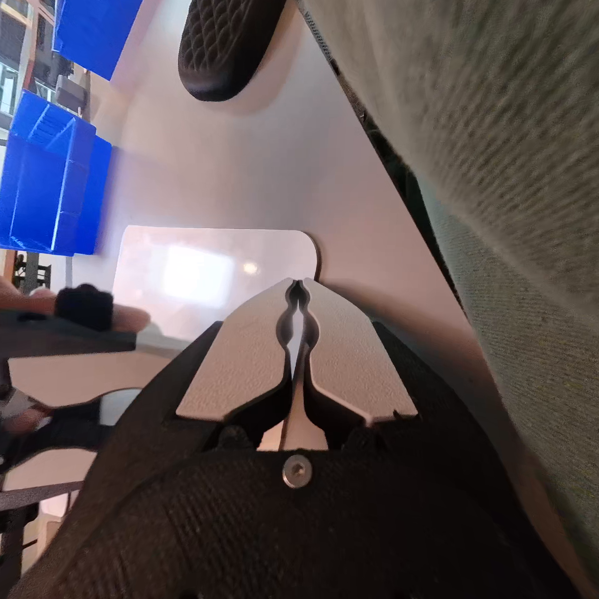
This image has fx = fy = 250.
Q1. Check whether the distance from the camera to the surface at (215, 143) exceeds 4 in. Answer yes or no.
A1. Yes

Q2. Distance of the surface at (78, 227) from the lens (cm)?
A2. 39.6

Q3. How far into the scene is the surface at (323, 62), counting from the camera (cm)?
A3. 15.9

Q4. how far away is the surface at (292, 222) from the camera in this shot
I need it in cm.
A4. 16.2

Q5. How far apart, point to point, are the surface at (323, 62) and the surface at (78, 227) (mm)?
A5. 436

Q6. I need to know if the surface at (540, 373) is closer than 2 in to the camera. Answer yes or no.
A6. No

